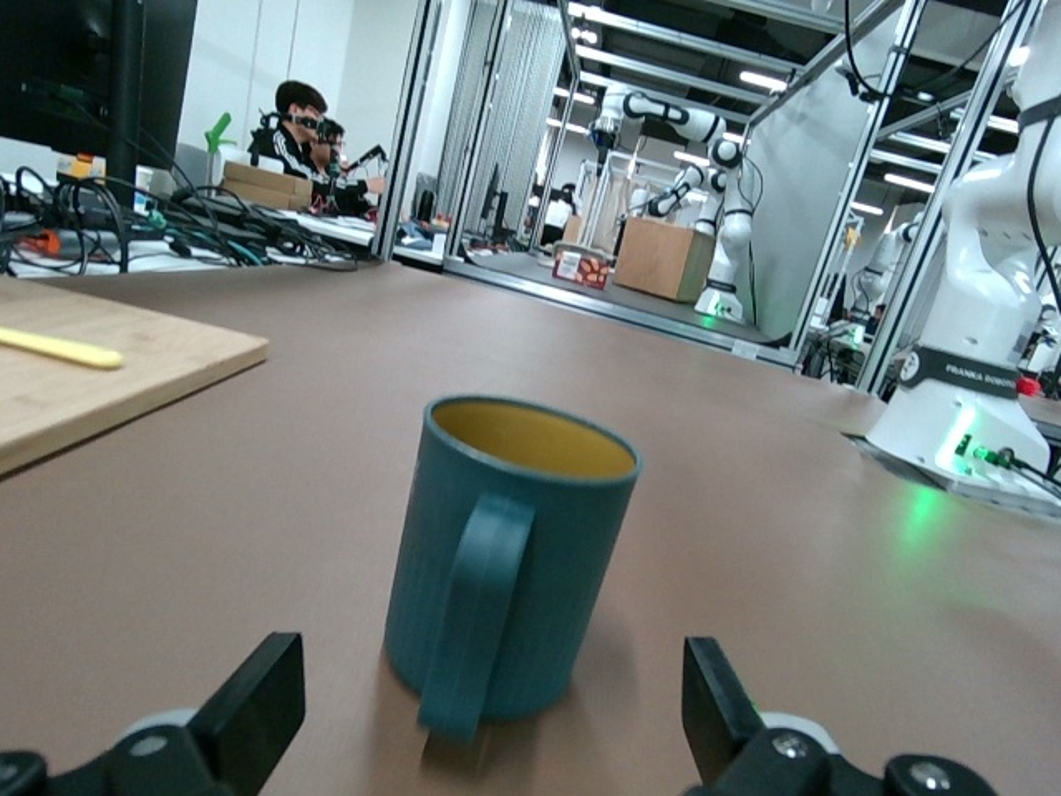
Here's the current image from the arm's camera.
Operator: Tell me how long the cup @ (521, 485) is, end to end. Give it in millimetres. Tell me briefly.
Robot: Estimated 127 mm.
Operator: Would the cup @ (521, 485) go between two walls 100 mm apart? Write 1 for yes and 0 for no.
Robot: 1
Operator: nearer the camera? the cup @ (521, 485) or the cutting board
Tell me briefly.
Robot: The cup, it seems.
